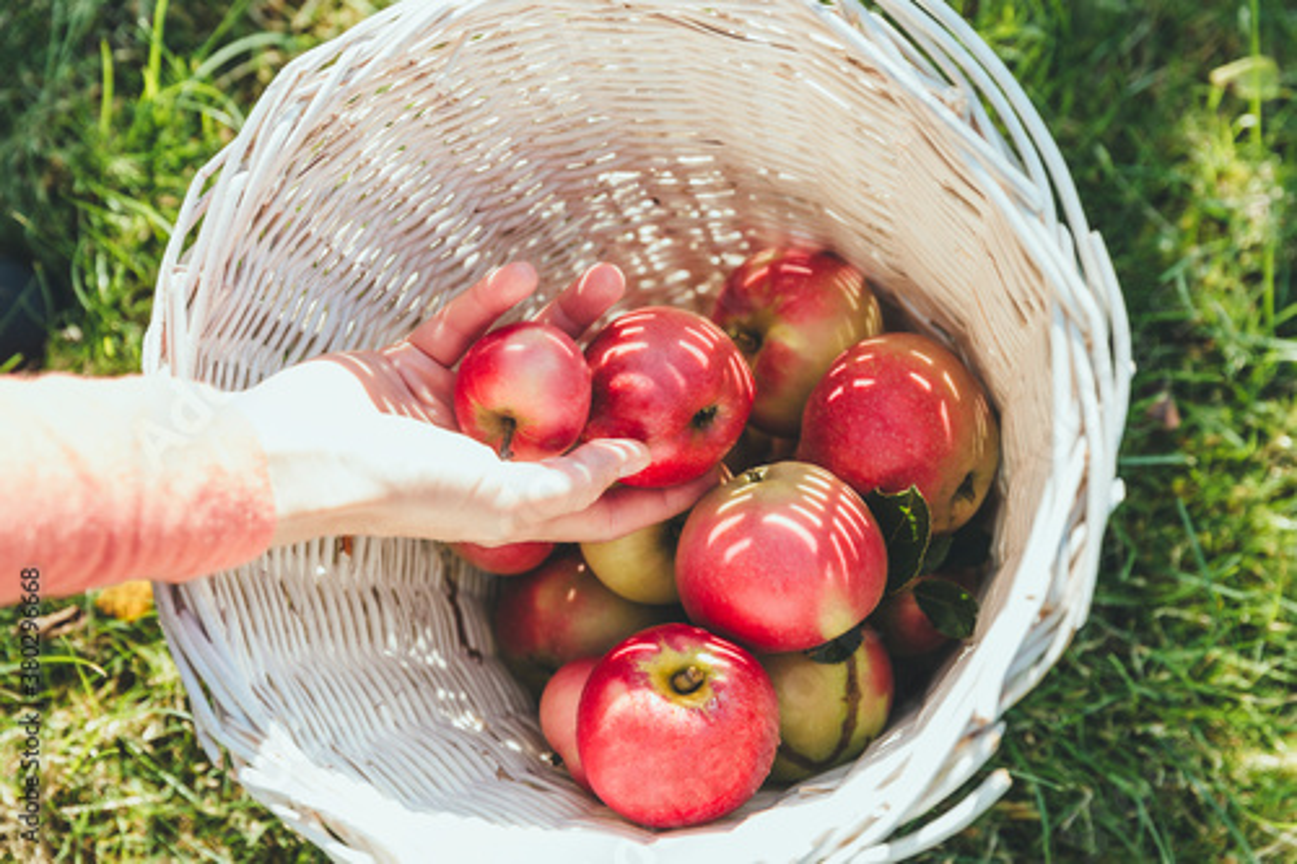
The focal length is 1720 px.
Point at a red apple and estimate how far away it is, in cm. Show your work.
Location: (782, 559)
Edge pixels: (678, 569), (885, 548)
Apparent span = sqrt((885 - 678)^2 + (569 - 548)^2) = 208 px
True span ≈ 7.3 cm
Depth = focal length * true span / apparent span = 1720 * 7.3 / 208 = 60.4 cm
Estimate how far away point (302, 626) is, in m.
0.616
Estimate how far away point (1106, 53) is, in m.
0.816
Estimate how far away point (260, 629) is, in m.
0.590
